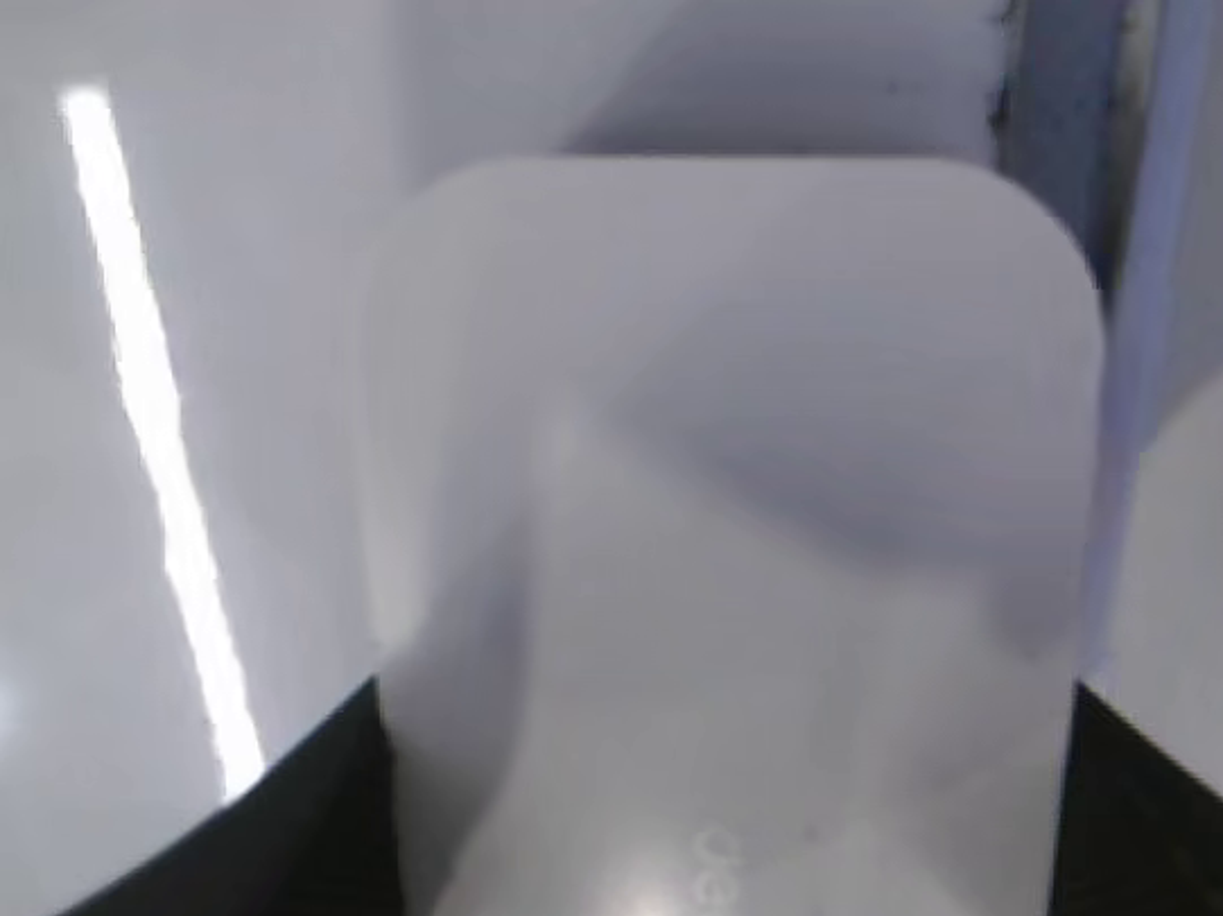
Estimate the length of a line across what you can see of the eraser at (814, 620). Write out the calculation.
Physical size ≈ 6.0 cm
Endpoints: (374, 620), (1068, 620)
Apparent size = 1068 - 374 = 694 px
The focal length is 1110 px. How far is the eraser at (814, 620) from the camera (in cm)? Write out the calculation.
Distance = focal length · physical size / apparent size = 1110 · 6.0 / 694 = 9.6 cm
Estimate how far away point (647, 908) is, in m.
0.103
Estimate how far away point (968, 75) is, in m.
0.109
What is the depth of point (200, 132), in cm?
11.9
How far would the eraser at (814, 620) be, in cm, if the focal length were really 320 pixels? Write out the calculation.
Distance = focal length · physical size / apparent size = 320 · 6.0 / 694 = 2.8 cm
